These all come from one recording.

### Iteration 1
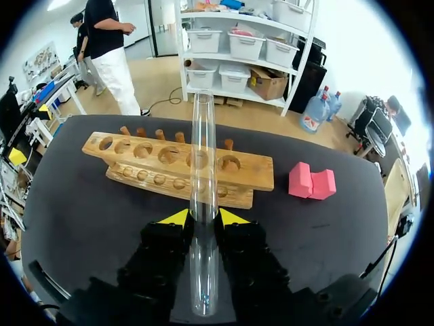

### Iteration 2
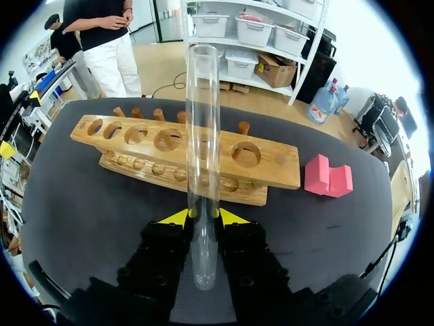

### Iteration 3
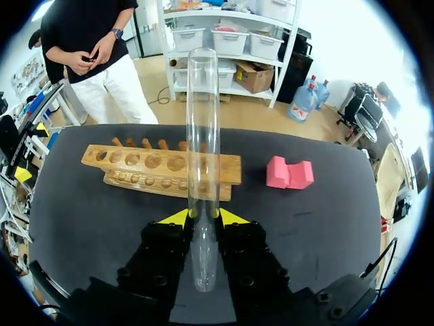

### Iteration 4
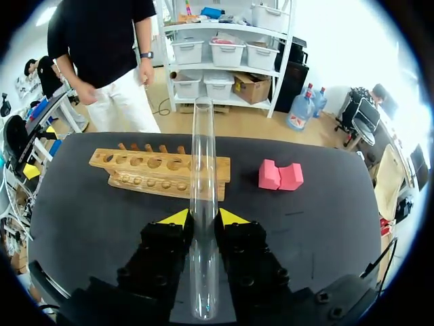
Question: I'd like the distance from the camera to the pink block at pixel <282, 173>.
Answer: Depth: 10.1 in.

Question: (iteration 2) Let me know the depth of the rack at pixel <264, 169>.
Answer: The rack at pixel <264, 169> sits about 3.7 in away.

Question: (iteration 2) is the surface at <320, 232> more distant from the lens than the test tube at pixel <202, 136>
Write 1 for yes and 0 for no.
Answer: 1

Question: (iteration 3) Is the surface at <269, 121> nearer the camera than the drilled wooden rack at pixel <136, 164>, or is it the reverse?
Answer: The drilled wooden rack at pixel <136, 164>, by the look of it.

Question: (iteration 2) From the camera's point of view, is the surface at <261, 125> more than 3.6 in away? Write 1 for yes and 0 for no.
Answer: 1

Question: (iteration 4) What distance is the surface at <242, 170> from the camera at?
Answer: About 11.2 in.

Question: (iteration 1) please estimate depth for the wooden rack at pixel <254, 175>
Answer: Looks like 5.0 in.

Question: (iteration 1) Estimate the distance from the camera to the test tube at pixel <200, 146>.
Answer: The depth is 4.6 in.

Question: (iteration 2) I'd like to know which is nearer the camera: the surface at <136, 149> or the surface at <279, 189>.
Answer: The surface at <136, 149> is closer to the camera.

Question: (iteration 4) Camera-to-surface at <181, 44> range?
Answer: Roughly 37.3 in from the viewpoint.

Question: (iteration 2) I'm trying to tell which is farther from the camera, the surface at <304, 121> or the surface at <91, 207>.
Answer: It's the surface at <304, 121>.

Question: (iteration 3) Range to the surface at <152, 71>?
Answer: Somewhere near 80.5 in.

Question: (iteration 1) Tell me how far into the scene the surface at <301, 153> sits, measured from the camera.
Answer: Looks like 9.7 in.

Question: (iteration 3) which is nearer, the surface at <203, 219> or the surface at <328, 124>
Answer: The surface at <203, 219> is nearer.

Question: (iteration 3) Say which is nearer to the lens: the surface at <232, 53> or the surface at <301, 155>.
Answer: Pretty sure it's the surface at <301, 155>.

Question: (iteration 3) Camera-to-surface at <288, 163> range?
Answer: About 10.4 in.

